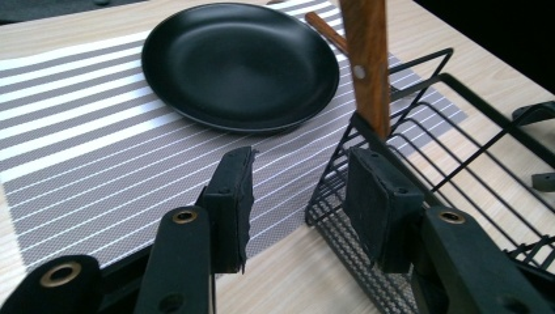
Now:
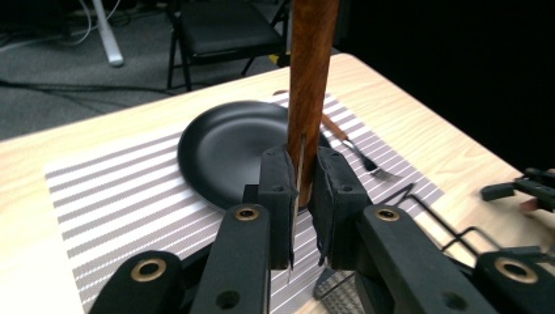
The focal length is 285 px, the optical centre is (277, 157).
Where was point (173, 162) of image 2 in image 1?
[139, 71]
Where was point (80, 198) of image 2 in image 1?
[17, 105]
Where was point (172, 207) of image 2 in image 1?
[134, 118]
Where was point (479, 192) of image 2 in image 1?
[511, 115]
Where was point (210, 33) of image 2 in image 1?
out of view
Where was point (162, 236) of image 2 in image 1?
[122, 149]
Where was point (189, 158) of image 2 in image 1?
[156, 64]
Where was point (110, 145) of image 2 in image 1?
[60, 49]
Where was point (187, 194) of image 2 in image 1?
[156, 105]
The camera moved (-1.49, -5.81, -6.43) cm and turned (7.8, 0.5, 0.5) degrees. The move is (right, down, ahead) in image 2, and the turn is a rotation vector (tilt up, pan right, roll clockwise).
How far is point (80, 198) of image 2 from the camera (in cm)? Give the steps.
Match in image 1: (17, 105)
Lens distortion: small
With the camera's turn undone = (17, 105) rotated by (-7.8, -0.5, -0.5) degrees = (16, 146)
Shift in x = 16 - 80 = -64 px
Pixels from centre = 16 - 277 = -261 px
Depth = (focal length * move right - pixels from centre * move ahead) / shift = (285 * (-1.49) - (-261) * (-6.43)) / (-64) = (-424.65 - 1678.23) / (-64) = -2102.88 / (-64) = 32.9 cm
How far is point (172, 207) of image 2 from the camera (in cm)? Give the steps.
Match in image 1: (134, 118)
Lens distortion: small
With the camera's turn undone = (134, 118) rotated by (-7.8, -0.5, -0.5) degrees = (132, 158)
Shift in y = 158 - 207 = -49 px
Pixels from centre = 158 - 157 = 1 px
Depth = (focal length * move down - pixels from centre * move ahead) / shift = (285 * (-5.81) - 1 * (-6.43)) / (-49) = (-1655.85 - (-6.43)) / (-49) = -1649.42 / (-49) = 33.7 cm
